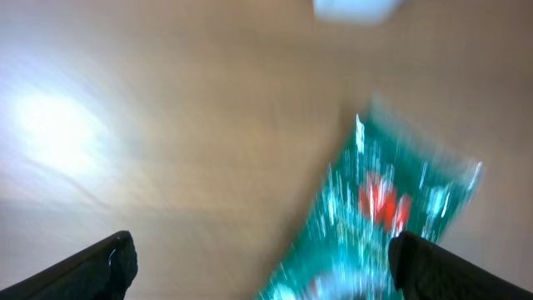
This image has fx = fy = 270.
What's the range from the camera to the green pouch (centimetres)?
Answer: 25.4
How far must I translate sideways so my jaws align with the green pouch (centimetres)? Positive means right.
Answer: +12.4
